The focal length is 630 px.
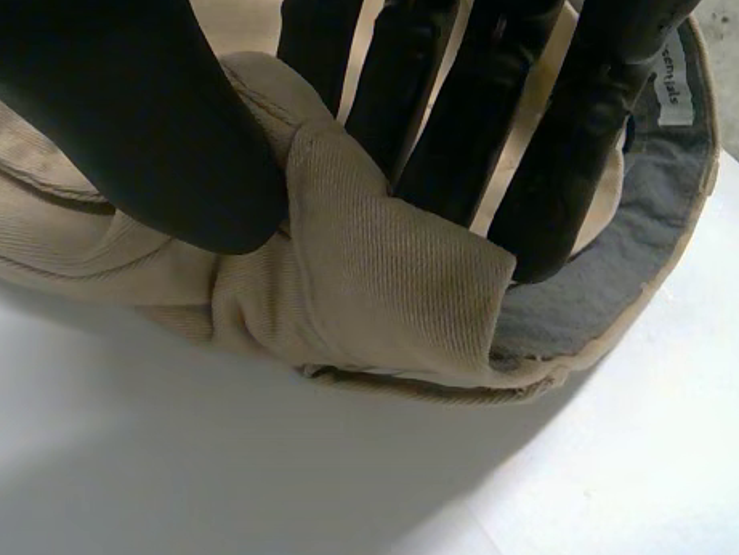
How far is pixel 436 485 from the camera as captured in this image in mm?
243

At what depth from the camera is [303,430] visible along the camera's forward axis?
22.8cm

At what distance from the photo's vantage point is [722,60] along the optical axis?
0.571 metres

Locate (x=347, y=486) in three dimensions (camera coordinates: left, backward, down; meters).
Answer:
(0.008, -0.226, 0.074)

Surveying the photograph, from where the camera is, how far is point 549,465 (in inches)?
10.92

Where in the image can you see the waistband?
(372, 270)

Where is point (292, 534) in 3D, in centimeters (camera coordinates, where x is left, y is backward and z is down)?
(2.6, -20.9, 8.5)

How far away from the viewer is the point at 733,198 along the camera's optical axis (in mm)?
507

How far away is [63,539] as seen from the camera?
177mm

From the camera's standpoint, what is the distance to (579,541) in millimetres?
266

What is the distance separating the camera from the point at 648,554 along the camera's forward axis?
0.918ft
